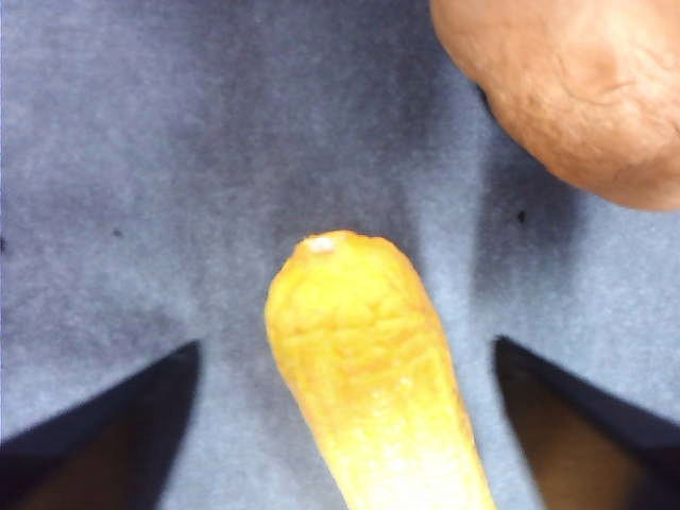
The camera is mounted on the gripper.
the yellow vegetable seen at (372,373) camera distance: 108 millimetres
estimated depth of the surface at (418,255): 150 millimetres
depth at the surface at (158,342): 139 millimetres
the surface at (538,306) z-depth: 159 millimetres
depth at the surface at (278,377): 146 millimetres
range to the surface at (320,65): 138 millimetres
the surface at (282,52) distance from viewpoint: 136 millimetres
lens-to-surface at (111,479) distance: 95 millimetres
